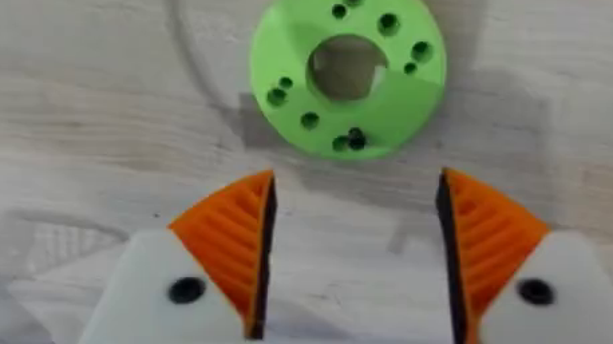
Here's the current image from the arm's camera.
How far away from the viewer does the green disc seen at <345, 63> sit in centimetres?
Answer: 23.6
Between the green disc seen at <345, 63> and pixel <126, 224>, how far is it in centimetres?
Answer: 16.2
Pixel <371, 80> and pixel <10, 296>: which is further from the camera?
Answer: pixel <10, 296>
How do pixel <83, 321> and pixel <471, 70> compare, which is closer to the camera?
Answer: pixel <471, 70>
